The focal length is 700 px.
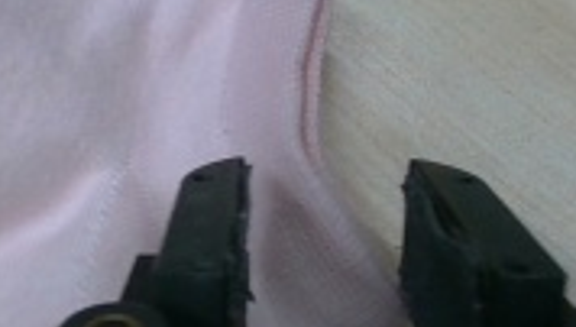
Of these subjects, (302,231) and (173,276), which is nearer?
(173,276)

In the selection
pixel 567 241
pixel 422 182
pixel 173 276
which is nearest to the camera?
pixel 173 276

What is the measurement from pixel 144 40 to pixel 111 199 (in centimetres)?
2.8

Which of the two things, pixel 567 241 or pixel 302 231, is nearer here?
pixel 302 231

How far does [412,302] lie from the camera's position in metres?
0.092

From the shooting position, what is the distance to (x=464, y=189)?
0.090 meters

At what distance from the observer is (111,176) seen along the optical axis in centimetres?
10.2

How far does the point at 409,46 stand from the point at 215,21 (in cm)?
3.8

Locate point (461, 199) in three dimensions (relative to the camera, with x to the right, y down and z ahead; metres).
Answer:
(0.021, 0.004, 0.087)

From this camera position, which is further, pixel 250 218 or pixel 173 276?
pixel 250 218

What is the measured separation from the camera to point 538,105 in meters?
0.127

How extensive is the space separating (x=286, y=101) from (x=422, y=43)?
0.041 meters

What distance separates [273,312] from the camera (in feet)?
0.321

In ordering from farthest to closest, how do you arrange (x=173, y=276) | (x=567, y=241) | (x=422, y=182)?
1. (x=567, y=241)
2. (x=422, y=182)
3. (x=173, y=276)

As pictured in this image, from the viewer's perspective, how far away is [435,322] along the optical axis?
0.084 metres

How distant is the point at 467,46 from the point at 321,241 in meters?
0.055

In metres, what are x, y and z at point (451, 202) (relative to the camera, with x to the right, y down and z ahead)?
(0.020, 0.005, 0.087)

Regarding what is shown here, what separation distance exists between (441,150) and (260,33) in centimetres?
3.9

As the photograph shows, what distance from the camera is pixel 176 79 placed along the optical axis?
0.110 meters

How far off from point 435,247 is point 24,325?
0.189ft

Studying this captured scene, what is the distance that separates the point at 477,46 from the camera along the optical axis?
5.16 inches

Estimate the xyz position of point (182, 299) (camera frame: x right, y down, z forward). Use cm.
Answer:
(-1.1, 1.4, 7.1)

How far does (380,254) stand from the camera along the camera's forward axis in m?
0.104
